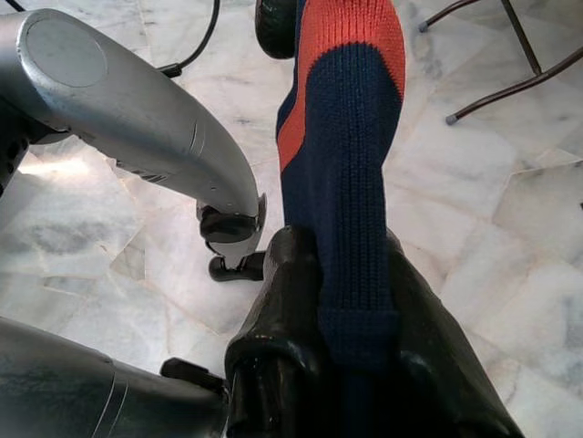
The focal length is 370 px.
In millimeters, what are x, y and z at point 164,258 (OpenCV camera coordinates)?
(-308, 102, 879)

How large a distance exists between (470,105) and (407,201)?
331 millimetres

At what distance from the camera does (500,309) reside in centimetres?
80.4

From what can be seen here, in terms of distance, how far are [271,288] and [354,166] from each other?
27mm

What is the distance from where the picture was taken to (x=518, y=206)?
90.8 cm

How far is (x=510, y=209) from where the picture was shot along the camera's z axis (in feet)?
2.973

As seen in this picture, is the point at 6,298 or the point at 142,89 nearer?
the point at 142,89

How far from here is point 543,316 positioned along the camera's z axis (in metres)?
0.793

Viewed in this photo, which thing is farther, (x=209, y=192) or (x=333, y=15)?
(x=209, y=192)

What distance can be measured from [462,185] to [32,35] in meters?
0.932

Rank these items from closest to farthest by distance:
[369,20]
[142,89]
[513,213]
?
[369,20] → [142,89] → [513,213]

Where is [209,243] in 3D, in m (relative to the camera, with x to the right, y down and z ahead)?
(-0.121, 0.039, 0.532)

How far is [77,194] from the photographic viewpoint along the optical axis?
38.45 inches

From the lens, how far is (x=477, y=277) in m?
0.838

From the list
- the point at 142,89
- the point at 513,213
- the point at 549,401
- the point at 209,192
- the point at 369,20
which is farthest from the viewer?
the point at 513,213

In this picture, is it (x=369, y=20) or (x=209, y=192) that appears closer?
(x=369, y=20)

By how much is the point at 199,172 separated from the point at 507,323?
75.8 cm

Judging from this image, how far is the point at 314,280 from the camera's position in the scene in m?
0.069

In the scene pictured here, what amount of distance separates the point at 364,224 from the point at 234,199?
0.379 metres

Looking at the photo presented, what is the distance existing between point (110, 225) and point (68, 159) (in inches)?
10.77

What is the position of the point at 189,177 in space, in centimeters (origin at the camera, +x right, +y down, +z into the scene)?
(-10.1, -3.8, 35.9)

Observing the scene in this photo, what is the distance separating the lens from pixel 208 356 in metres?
0.774

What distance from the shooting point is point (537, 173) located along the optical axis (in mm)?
943
